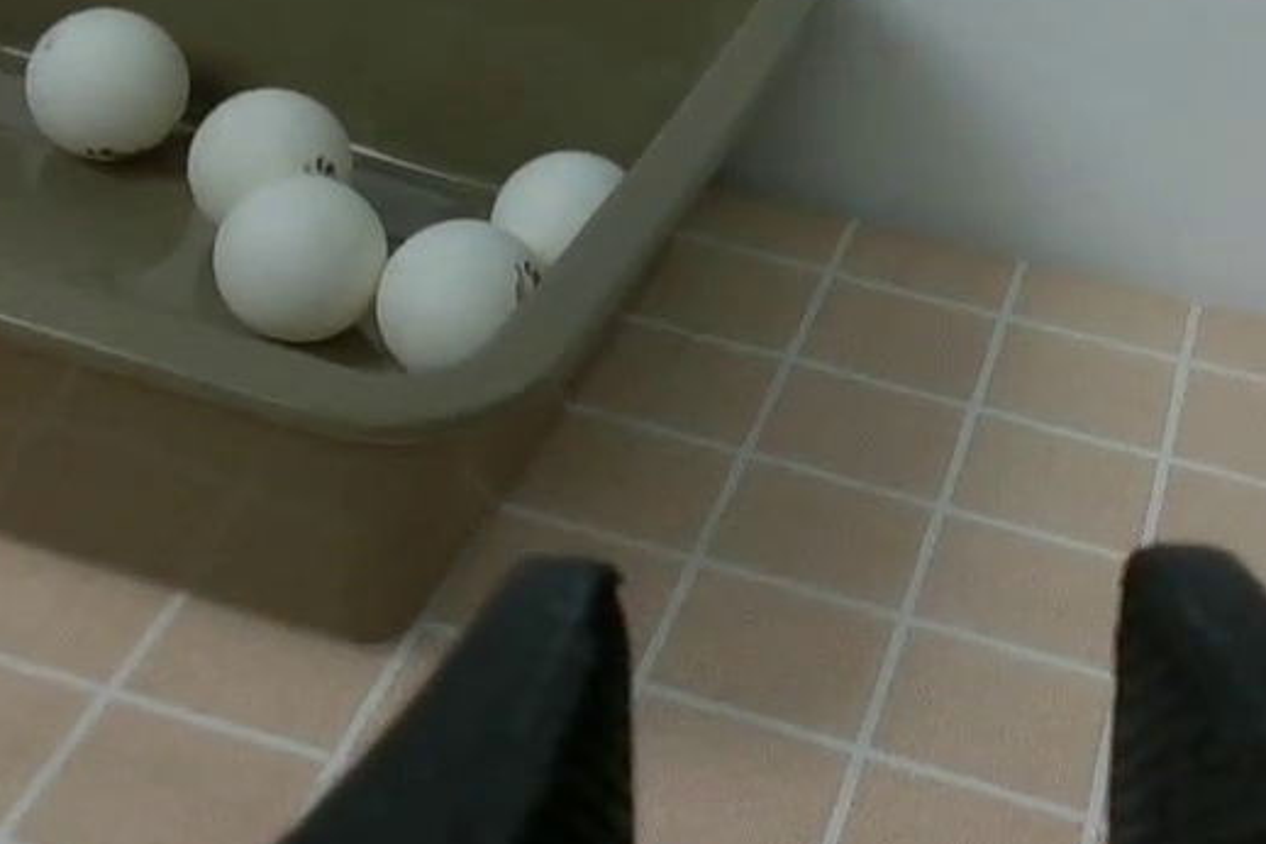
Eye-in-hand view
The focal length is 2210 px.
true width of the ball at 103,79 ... 0.040 m
